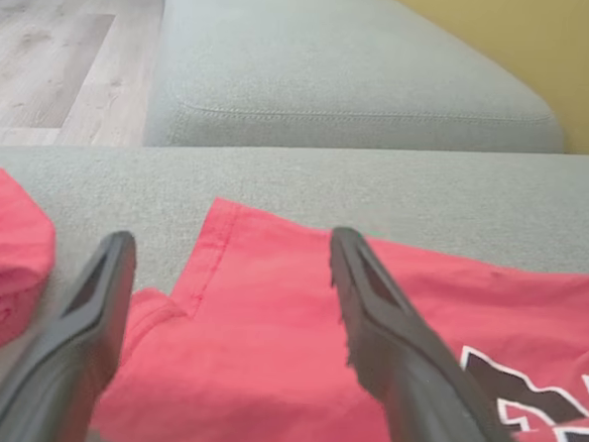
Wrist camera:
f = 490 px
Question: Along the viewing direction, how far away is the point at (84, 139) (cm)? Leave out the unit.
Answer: 116.0

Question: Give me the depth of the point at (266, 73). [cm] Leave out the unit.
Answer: 64.7

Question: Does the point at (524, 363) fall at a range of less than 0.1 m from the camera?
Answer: No.

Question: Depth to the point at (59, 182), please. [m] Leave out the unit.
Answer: 0.352

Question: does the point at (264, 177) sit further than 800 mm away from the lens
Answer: No.

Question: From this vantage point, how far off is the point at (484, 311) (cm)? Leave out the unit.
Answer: 26.8

